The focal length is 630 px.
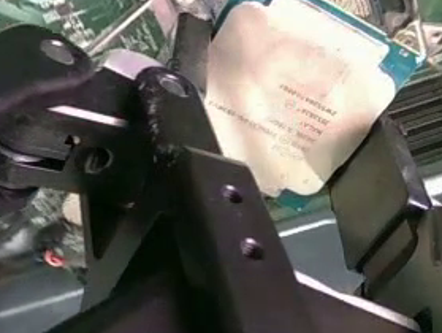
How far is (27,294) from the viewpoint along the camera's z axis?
31.9 centimetres

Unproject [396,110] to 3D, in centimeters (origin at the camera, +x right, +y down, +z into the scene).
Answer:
(7.1, -2.3, 25.0)

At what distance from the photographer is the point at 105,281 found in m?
0.100

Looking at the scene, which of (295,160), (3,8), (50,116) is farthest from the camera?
(3,8)

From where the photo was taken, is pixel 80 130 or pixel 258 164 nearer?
pixel 80 130

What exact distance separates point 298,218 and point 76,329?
0.221 m

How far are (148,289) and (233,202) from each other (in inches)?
0.73

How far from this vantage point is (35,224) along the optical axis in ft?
0.954

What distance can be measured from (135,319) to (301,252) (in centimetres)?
20.4

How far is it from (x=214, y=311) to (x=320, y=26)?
0.269 feet

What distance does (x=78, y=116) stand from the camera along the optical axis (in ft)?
0.335

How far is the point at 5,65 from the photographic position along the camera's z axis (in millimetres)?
94

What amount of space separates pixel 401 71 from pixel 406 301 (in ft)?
0.182

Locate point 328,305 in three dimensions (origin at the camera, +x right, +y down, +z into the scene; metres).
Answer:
(0.015, 0.019, 0.088)

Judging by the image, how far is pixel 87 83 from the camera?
0.106 metres

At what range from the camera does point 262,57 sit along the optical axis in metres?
0.137

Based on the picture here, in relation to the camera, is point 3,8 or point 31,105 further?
point 3,8

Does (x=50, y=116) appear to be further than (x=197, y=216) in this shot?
Yes

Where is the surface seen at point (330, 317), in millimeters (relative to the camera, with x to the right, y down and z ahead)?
(15, 20, 86)

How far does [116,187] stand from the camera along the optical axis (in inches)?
4.33

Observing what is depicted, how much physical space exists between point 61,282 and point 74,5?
0.146 m

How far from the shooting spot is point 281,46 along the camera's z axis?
0.135m

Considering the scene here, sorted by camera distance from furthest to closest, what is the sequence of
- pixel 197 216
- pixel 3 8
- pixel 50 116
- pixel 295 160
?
pixel 3 8, pixel 295 160, pixel 50 116, pixel 197 216
